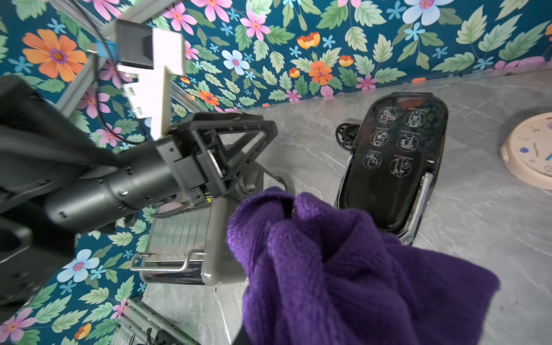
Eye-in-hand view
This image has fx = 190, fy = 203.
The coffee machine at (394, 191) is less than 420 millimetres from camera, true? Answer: Yep.
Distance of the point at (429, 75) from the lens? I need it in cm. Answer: The depth is 49.6 centimetres.
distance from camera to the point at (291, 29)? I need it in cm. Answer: 48.4 centimetres.
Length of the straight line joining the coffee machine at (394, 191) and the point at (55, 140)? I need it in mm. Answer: Around 297 millimetres.
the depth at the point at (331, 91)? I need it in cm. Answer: 63.1 centimetres or so.
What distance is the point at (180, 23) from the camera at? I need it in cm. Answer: About 52.7 centimetres.
